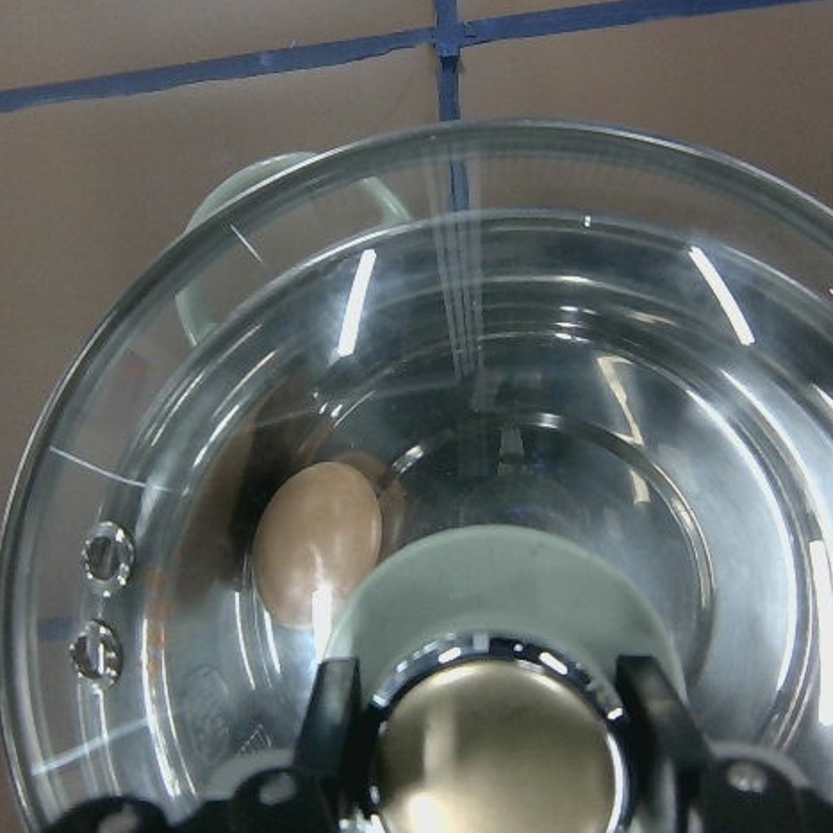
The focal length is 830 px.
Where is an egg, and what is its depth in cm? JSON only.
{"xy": [320, 528], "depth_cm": 27.6}
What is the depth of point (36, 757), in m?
0.205
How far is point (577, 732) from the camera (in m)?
0.132
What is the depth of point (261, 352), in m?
0.235
